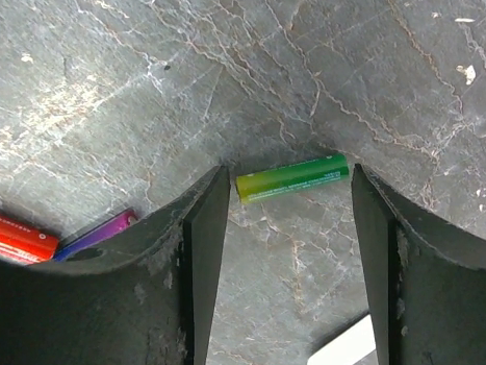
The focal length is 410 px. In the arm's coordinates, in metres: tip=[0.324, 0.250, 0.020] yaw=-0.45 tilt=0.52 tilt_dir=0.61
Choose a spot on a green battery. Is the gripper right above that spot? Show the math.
Green battery: at (291, 177)
Going straight down, the gripper lands at: (283, 162)
Offset right in the picture ≈ 0.002 m
Offset up in the picture ≈ -0.005 m
Picture right, in the arm's axes = (cos(yaw), sin(yaw)) = (cos(-0.45), sin(-0.45)) = (0.900, -0.435)
Picture up, in the arm's axes = (-sin(yaw), cos(yaw)) = (0.435, 0.900)
Move = offset right * picture right + offset up * picture up = 0.002 * (0.900, -0.435) + (-0.005) * (0.435, 0.900) = (0.000, -0.005) m
Goal = tip + move = (0.324, 0.250) + (0.000, -0.005) = (0.324, 0.245) m
Distance to move = sqrt(0.000^2 + (-0.005)^2) = 0.005 m
Lined up (within 0.02 m)? 0.005 < 0.02, so yes
